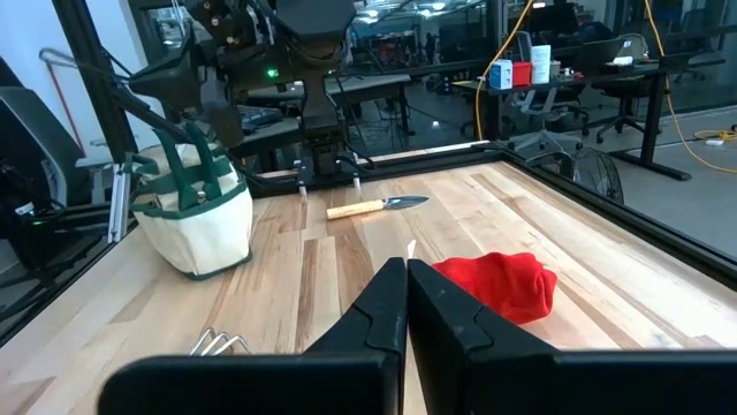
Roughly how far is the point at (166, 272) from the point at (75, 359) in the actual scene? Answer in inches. 6.2 in
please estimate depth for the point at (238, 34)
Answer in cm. 34.1 cm
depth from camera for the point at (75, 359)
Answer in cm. 36.5 cm
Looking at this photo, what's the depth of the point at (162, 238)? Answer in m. 0.435 m
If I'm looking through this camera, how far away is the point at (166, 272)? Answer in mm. 508 mm
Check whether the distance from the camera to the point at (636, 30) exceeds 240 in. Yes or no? No
